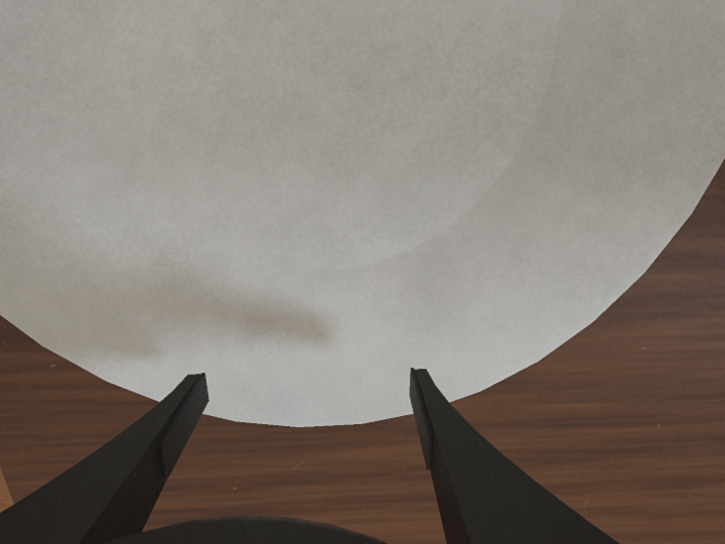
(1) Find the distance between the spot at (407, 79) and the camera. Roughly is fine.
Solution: 12 cm
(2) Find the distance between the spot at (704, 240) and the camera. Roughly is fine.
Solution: 15 cm
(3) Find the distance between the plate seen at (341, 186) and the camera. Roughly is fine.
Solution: 13 cm
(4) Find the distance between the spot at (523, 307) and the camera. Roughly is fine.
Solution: 14 cm
